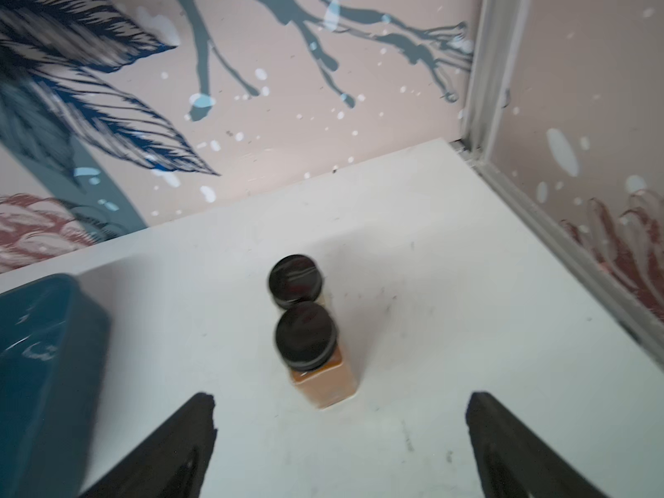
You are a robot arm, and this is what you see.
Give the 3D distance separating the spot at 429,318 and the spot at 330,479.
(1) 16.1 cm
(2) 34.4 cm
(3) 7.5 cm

1

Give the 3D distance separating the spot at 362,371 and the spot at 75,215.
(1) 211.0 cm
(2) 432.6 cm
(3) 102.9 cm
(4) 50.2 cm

4

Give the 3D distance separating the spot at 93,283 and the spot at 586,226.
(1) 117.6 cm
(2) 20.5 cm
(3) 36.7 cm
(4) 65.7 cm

4

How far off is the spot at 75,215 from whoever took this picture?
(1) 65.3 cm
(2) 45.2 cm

2

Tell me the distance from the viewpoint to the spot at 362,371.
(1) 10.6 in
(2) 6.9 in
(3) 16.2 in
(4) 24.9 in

1

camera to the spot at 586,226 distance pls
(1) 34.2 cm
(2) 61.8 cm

1

